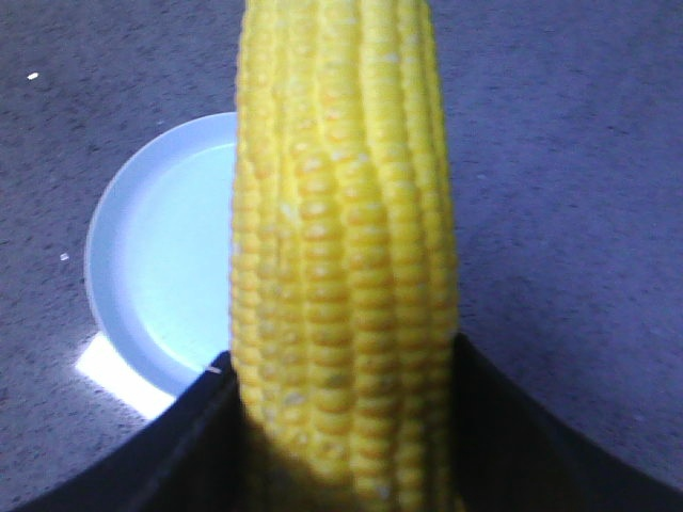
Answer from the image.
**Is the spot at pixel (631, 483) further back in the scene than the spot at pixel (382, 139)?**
No.

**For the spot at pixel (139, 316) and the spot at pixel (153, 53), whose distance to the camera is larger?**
The spot at pixel (153, 53) is the farther one.

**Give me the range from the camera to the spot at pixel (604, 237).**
33.6 cm or so.

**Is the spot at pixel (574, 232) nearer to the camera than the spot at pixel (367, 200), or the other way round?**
The spot at pixel (367, 200) is nearer the lens.

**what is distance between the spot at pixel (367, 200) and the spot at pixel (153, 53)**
Around 34.4 cm, point to point.

